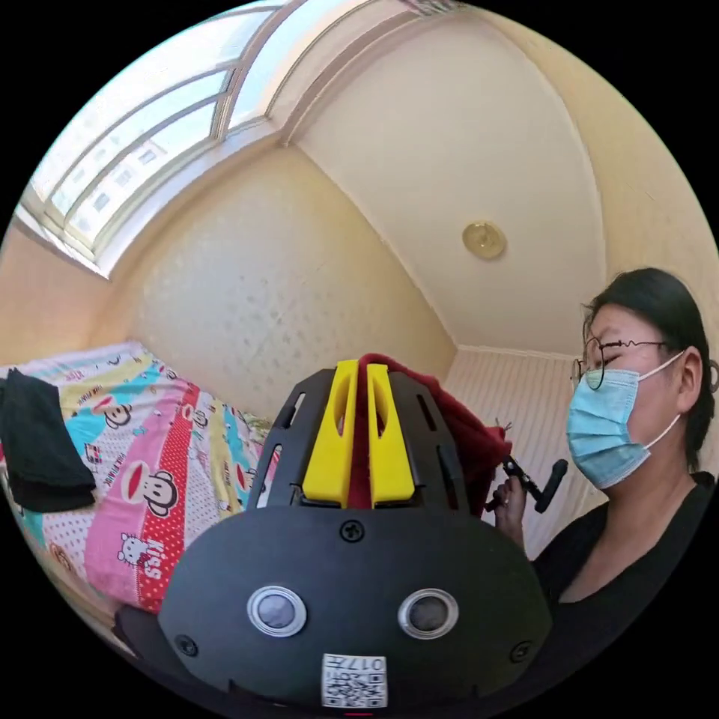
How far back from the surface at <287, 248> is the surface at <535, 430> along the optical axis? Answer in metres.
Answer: 0.38m.
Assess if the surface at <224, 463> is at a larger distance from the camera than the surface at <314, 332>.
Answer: No.
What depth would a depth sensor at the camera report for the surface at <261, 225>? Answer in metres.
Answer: 1.56m.
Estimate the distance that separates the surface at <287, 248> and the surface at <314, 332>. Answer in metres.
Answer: 0.87m.
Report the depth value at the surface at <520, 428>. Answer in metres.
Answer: 2.27m.
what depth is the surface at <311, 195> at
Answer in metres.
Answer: 1.75m.
